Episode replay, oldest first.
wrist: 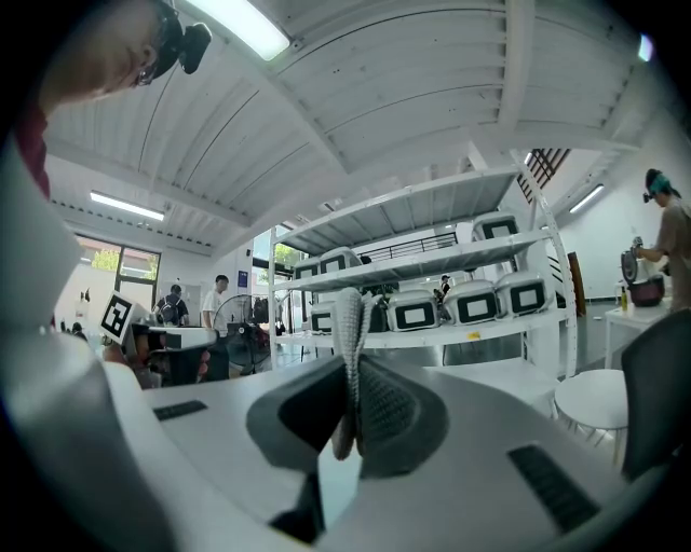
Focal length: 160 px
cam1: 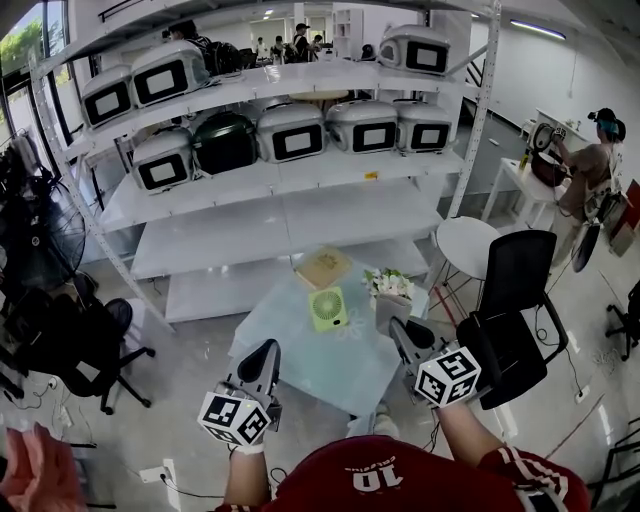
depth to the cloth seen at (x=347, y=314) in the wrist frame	0.10 m
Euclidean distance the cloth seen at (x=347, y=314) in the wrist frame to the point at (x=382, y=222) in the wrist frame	1.32 m
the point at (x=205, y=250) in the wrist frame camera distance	3.22 m
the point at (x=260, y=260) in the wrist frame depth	4.71 m
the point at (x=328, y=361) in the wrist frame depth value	0.09 m
